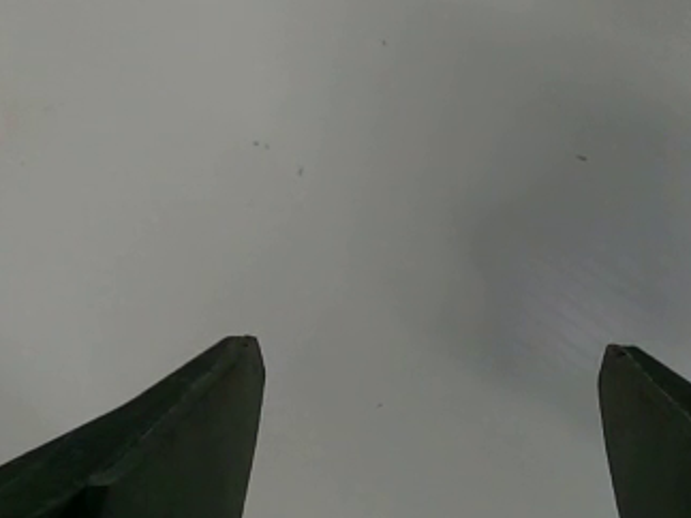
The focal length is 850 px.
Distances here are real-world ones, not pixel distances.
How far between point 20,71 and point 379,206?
0.502 ft

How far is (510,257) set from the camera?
24.4cm

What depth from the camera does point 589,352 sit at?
0.24m

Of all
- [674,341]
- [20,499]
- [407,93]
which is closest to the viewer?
[20,499]

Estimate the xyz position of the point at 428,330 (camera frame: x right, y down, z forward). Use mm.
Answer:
(27, 23, 265)

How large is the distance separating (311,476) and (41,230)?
142 millimetres

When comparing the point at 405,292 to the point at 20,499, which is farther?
the point at 405,292

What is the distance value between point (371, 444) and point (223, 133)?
0.12 m

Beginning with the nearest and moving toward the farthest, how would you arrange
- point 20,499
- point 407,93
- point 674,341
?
1. point 20,499
2. point 674,341
3. point 407,93

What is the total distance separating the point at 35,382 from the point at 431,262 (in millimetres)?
196

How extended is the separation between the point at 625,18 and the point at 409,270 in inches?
3.90

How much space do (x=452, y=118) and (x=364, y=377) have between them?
3.66 inches

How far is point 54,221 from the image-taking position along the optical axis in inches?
13.20

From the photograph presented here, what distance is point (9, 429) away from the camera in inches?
15.15

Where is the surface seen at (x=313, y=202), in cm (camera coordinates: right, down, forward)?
(-1.0, -1.8, 27.4)

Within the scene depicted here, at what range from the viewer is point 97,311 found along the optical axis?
1.105ft

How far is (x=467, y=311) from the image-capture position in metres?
0.26

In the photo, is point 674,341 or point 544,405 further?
point 544,405

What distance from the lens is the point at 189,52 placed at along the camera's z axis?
0.927ft

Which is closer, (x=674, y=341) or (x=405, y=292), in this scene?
(x=674, y=341)

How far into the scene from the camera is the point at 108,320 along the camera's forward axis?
0.34 metres

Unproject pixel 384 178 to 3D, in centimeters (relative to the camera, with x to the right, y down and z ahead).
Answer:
(1.2, -2.5, 25.9)

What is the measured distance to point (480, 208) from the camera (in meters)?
0.24
